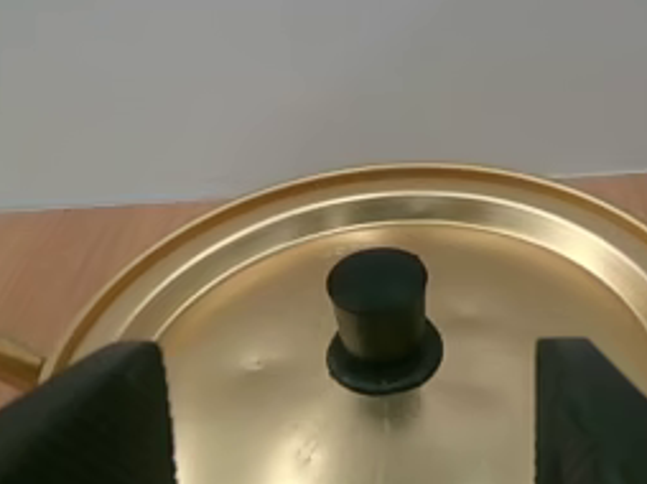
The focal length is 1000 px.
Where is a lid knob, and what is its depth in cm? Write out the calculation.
Position in the image: (385, 342)
Opposite edges: (384, 248), (384, 393)
Span in the image = 393 − 248 = 145 px
Actual span ≈ 3.2 cm
Depth = focal length × actual span / span in the image = 1000 × 3.2 / 145 = 22.1 cm
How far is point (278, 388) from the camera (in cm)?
22.2
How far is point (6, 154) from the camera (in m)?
0.43
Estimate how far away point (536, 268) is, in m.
0.27
